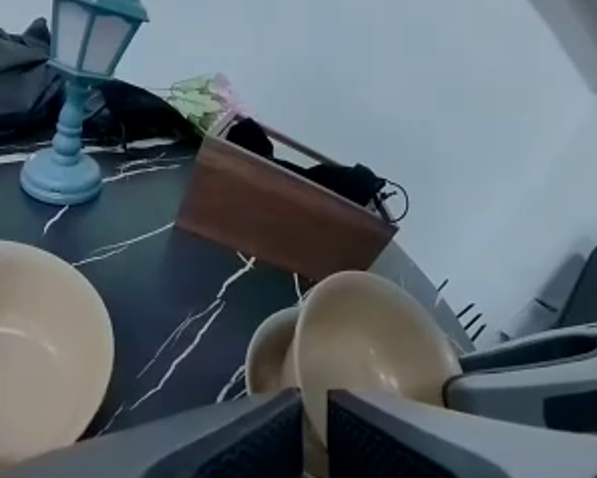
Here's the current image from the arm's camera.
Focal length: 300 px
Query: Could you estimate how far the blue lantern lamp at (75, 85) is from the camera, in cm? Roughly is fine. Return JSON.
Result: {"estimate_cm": 19}
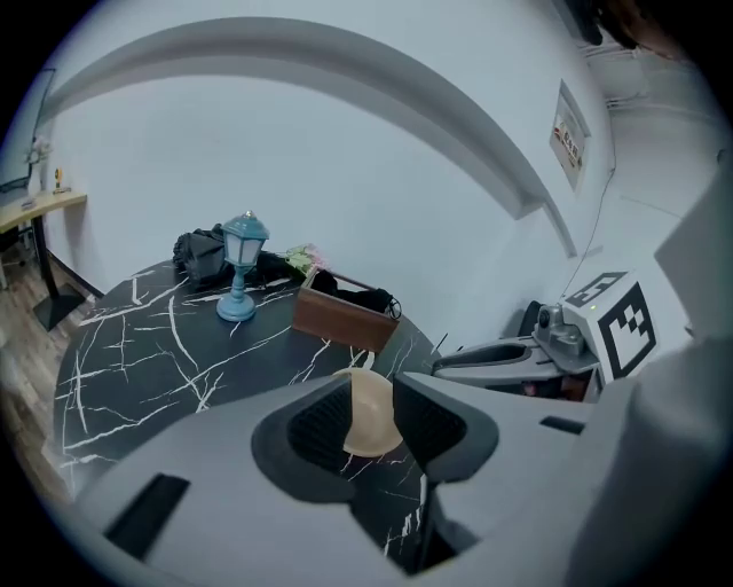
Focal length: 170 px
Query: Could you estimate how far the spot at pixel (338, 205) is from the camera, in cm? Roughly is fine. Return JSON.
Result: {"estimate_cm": 57}
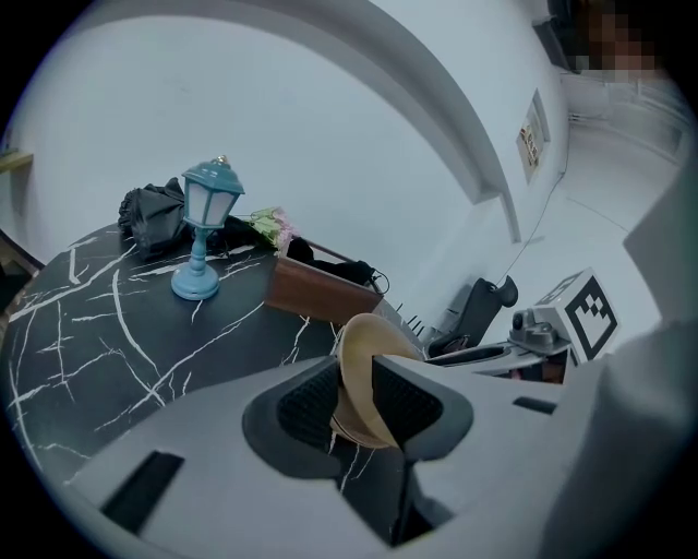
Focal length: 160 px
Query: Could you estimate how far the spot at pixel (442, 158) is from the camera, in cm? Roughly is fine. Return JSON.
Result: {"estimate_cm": 59}
